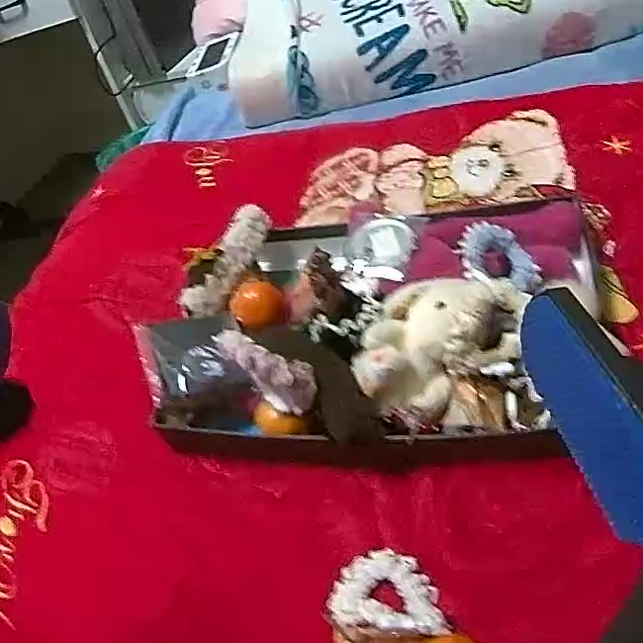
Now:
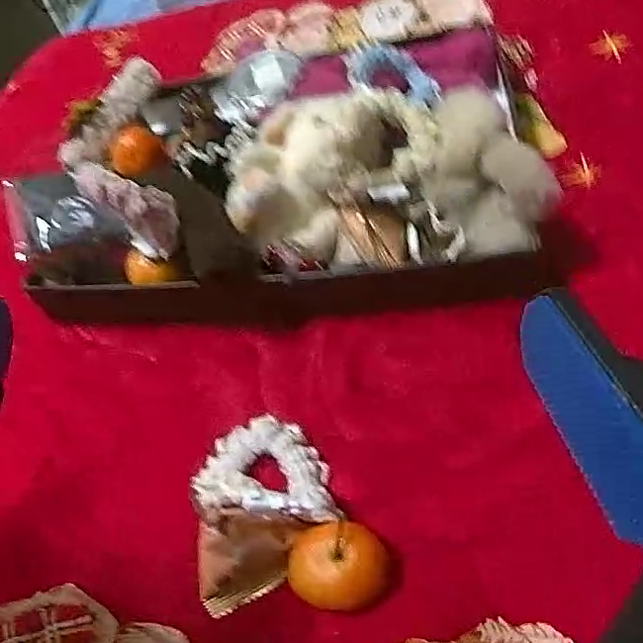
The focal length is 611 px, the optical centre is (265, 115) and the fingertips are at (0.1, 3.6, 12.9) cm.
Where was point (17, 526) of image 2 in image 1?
[158, 636]
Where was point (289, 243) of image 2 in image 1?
[409, 408]
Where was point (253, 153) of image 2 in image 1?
[382, 330]
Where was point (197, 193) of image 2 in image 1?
[330, 361]
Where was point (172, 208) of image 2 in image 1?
[311, 377]
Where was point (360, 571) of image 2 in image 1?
out of view
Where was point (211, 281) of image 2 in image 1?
[345, 442]
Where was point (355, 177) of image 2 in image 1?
[472, 357]
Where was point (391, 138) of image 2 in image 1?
[501, 323]
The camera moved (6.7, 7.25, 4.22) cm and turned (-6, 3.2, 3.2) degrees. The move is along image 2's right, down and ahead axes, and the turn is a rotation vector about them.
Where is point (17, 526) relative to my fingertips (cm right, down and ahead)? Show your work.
Match in image 1: (158, 636)
Lens distortion: too large to triangulate
Depth ≈ 25.6 cm
Right of the camera ≈ -13.5 cm
Down from the camera ≈ 22.3 cm
Offset = (right, down, depth) - fingertips = (-13.5, 22.3, 25.6) - (0.1, 3.6, 12.9) = (-13.6, 18.7, 12.7) cm
Would the fingertips close on that exact spot? no
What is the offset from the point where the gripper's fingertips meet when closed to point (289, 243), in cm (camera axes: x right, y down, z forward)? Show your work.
Match in image 1: (409, 408)
Lens distortion: too large to triangulate
Depth ≈ 32.7 cm
Right of the camera ≈ 1.3 cm
Down from the camera ≈ 7.0 cm
Offset = (right, down, depth) - fingertips = (1.3, 7.0, 32.7) - (0.1, 3.6, 12.9) = (1.2, 3.4, 19.8) cm
Would the fingertips close on that exact spot? no
